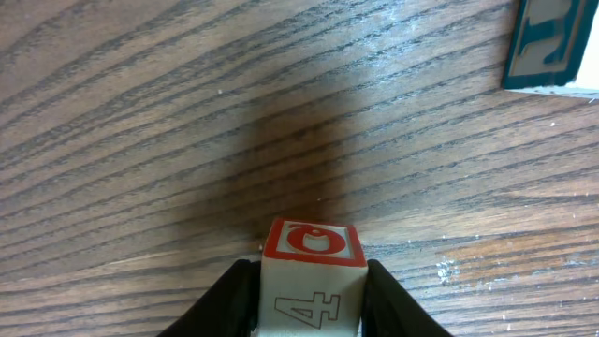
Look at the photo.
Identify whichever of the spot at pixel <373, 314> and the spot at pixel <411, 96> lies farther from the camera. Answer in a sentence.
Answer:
Of the spot at pixel <373, 314> and the spot at pixel <411, 96>, the camera is farther from the spot at pixel <411, 96>.
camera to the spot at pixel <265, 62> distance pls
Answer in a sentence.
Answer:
The z-distance from the camera to the spot at pixel <265, 62> is 101mm.
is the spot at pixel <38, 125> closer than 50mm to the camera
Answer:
no
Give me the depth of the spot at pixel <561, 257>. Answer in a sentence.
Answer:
The z-distance from the camera to the spot at pixel <561, 257> is 109mm.
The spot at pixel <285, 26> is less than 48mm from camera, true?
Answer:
no
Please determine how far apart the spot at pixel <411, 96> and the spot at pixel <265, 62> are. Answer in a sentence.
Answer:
The vector from the spot at pixel <411, 96> to the spot at pixel <265, 62> has a length of 50mm.
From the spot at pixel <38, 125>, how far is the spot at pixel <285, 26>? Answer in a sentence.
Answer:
Between the spot at pixel <38, 125> and the spot at pixel <285, 26>, the distance is 97mm.
